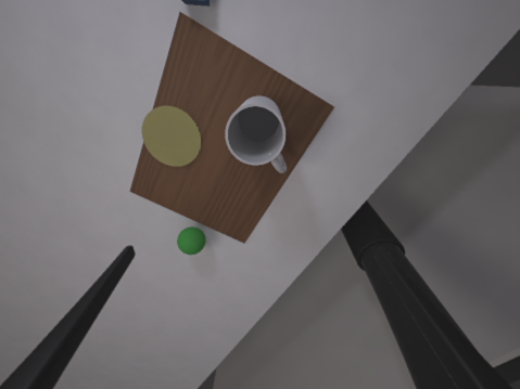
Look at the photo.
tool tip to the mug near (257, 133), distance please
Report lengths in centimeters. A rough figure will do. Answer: around 30 centimeters
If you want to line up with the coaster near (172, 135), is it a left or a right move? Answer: left
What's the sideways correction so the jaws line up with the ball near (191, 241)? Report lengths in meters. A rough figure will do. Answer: left 0.11 meters
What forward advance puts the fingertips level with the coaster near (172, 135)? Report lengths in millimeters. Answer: around 303 millimeters
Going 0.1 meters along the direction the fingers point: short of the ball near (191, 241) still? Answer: yes
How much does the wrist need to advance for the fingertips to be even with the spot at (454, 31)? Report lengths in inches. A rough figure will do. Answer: around 11 inches
